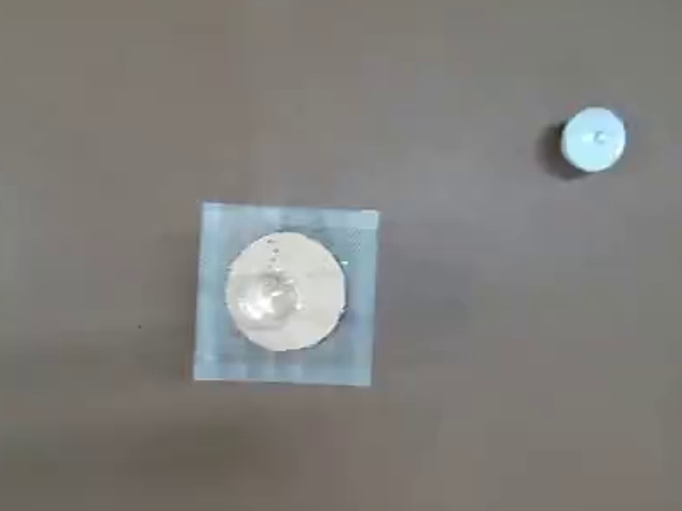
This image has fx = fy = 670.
**Question:** gripper aperture needed for the pale round disc? I need it in mm. Roughly is fine. Use a full sentence.
**Answer:** Measured across, the pale round disc comes to 83mm.

**Question:** For this image, determine the depth of the pale round disc. I need it in mm. Roughly is fine. Use a full sentence.
**Answer:** The camera's distance to the pale round disc comes out to 466mm.

